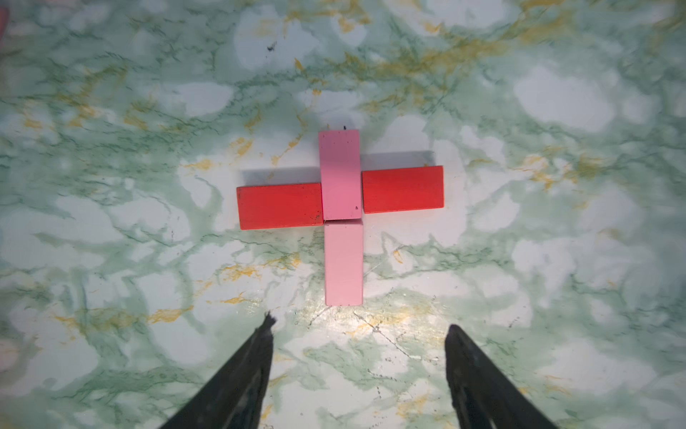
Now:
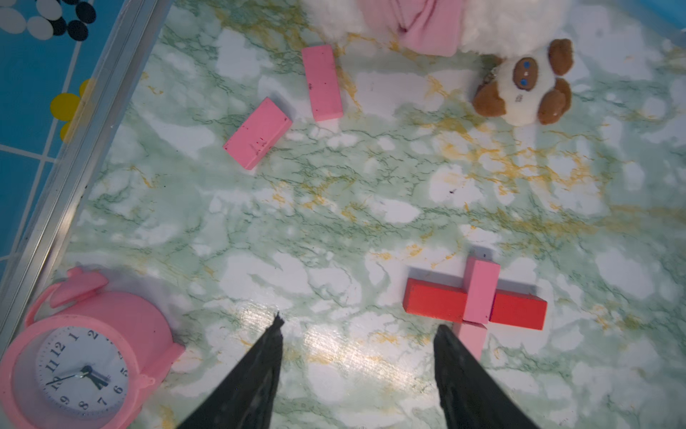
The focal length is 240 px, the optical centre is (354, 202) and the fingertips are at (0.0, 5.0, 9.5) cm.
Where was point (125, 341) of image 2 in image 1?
out of view
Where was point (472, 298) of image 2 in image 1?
[329, 188]
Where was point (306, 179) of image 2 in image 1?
[59, 87]
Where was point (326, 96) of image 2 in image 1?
out of view
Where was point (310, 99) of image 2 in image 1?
out of view
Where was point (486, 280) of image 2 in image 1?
[343, 158]
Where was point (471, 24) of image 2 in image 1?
out of view
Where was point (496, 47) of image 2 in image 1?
out of view
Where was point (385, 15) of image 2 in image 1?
out of view
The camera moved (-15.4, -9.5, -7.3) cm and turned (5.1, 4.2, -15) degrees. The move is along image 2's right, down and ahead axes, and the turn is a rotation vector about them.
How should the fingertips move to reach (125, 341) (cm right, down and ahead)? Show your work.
Match in image 1: out of view, so can't triangulate
Depth ≈ 19.2 cm
Right of the camera ≈ -18.4 cm
Down from the camera ≈ 10.5 cm
Offset = (right, down, depth) - fingertips = (-18.4, 10.5, 19.2) - (0.0, 5.0, 9.5) = (-18.4, 5.5, 9.7) cm
Would closing now pinch that exact spot? no
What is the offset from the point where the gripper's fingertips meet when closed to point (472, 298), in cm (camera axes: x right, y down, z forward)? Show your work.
Match in image 1: (329, 188)
Lens distortion: small
With the camera's turn undone = (329, 188) rotated by (-5.1, -4.2, 15) degrees = (313, 201)
Shift in x = 313 - 472 = -159 px
Pixels from centre = 313 - 354 = -41 px
Depth = (focal length × move right - pixels from centre × move ahead) / shift = (240 × (-15.4) - (-41) × (-7.3)) / (-159) = (-3696 - 299.3) / (-159) = -3995.3 / (-159) = 25.1 cm
Right of the camera ≈ 12.4 cm
Down from the camera ≈ 9.5 cm
Offset = (right, down, depth) - fingertips = (12.4, 9.5, 25.1) - (0.0, 5.0, 9.5) = (12.4, 4.5, 15.6) cm
Would closing now pinch that exact spot? no
